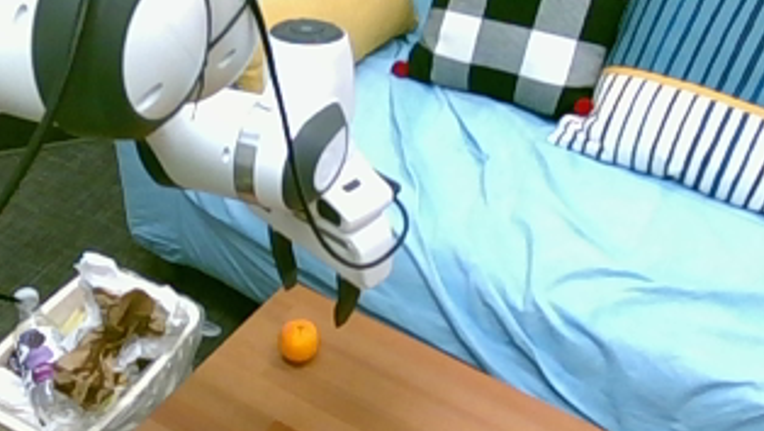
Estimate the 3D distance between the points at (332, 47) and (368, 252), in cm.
20.7
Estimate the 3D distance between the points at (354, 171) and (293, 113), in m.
0.142
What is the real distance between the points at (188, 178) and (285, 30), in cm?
15.8
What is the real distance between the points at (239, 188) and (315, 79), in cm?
11.6
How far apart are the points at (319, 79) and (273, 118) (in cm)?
5.8
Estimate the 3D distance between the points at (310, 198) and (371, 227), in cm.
12.4
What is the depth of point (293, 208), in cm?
86.8
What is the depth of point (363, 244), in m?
0.969
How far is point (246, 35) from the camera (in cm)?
62.8
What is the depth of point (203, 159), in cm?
86.5
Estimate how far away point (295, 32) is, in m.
0.875
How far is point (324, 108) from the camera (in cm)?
86.8
